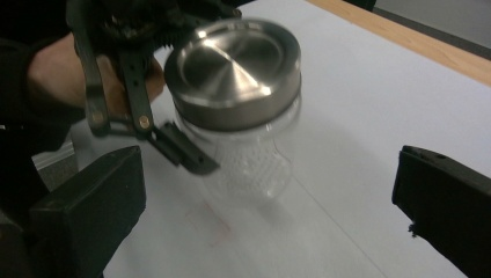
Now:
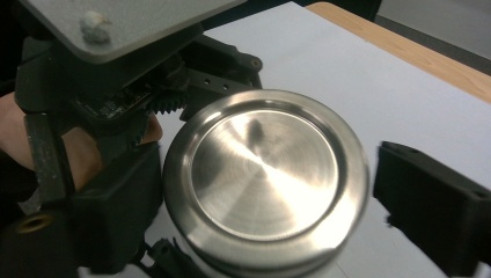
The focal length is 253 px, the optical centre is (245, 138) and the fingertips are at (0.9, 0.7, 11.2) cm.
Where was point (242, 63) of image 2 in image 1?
[225, 11]
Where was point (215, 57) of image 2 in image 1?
[204, 6]
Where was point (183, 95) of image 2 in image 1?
[179, 32]
